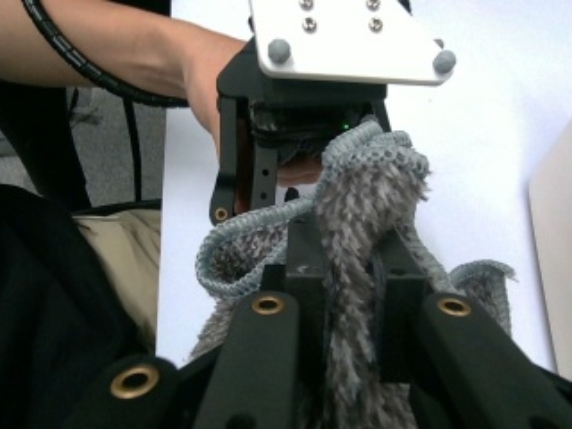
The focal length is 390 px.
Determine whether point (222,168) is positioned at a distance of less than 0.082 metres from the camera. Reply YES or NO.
NO
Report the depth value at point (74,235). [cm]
38.3 centimetres
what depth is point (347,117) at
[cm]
17.6 centimetres
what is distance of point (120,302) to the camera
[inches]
14.1 inches
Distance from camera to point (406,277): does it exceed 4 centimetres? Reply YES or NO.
YES
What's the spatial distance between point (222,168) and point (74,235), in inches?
11.0 inches
